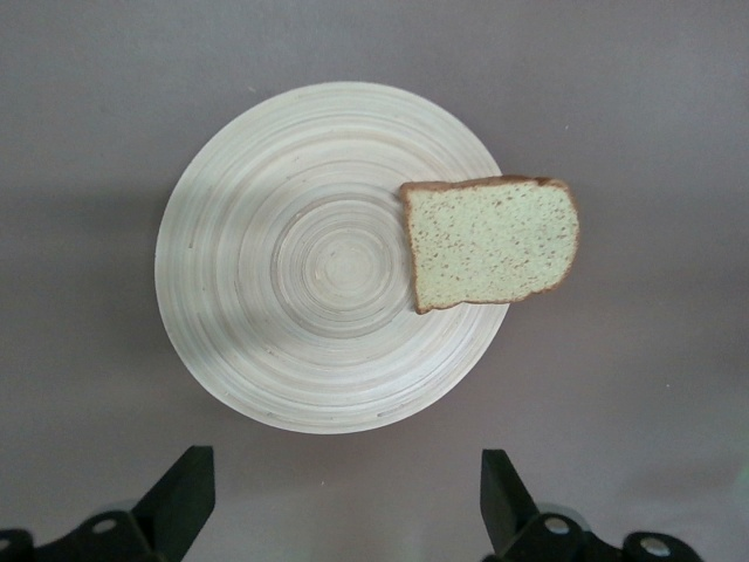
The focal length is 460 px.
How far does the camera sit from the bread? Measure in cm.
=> about 37.8 cm
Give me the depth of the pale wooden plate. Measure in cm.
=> about 38.5 cm
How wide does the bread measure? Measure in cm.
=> about 13.9 cm
